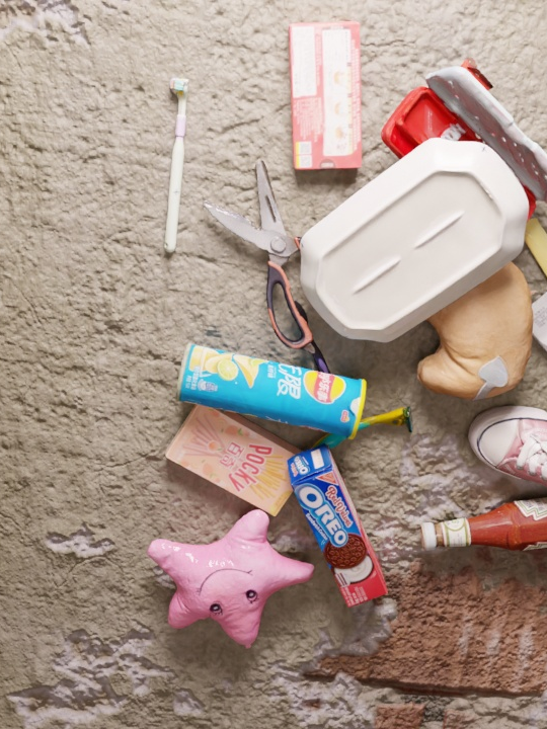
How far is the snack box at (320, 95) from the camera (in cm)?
100.9
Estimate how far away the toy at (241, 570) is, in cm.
114.9
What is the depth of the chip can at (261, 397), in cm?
107.3
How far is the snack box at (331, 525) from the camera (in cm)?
112.7
